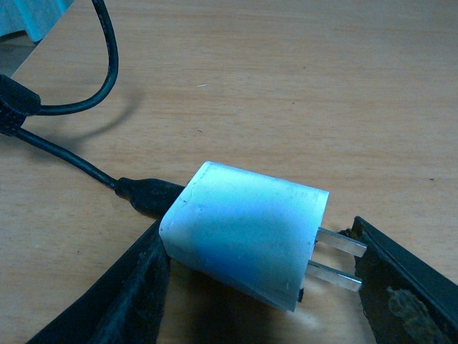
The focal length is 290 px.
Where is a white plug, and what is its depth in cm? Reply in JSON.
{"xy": [242, 227], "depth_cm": 8.7}
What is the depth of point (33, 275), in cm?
9.9
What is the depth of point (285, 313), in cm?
9.8
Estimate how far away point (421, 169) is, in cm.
14.9
